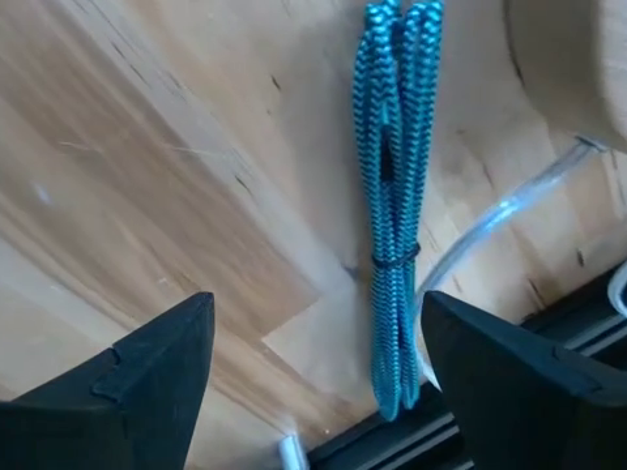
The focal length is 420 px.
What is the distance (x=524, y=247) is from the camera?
17.7 cm

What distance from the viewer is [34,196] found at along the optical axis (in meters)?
0.112

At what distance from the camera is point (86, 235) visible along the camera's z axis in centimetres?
12.3

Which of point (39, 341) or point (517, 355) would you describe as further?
point (39, 341)

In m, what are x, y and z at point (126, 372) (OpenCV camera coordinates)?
(-0.029, 0.021, 0.063)

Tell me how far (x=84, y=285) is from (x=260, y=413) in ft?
0.340

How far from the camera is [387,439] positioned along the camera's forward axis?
0.724 feet

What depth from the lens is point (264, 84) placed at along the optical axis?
0.115m

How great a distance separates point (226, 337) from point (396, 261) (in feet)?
0.231

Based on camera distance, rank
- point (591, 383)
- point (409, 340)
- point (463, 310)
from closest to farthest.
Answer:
point (591, 383), point (463, 310), point (409, 340)

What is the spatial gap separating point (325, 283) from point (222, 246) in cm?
4.4

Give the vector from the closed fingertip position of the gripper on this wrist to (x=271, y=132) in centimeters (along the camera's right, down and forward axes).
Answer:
(-1.6, -4.8, 1.3)

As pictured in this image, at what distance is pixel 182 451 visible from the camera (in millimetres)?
82

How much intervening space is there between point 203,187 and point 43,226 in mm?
47

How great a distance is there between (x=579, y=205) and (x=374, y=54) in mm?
115

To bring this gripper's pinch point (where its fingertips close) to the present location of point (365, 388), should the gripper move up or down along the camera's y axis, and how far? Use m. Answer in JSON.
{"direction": "down", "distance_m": 0.056}

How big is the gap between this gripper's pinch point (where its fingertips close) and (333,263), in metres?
0.048

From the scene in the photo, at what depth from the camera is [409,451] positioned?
8.71 inches

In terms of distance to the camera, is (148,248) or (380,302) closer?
(148,248)

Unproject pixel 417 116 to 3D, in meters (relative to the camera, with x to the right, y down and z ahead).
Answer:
(0.028, -0.033, 0.119)

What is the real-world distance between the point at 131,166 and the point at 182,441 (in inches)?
2.90

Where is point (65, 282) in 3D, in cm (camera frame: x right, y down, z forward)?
(-7.9, 1.5, 12.9)

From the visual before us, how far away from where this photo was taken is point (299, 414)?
0.203 meters

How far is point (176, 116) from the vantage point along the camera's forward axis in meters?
0.112

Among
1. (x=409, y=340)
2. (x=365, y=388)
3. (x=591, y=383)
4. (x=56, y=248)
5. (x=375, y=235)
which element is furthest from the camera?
(x=365, y=388)

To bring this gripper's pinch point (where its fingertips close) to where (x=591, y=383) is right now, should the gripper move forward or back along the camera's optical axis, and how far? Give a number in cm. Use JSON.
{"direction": "back", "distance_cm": 4.5}

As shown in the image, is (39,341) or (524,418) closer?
(524,418)
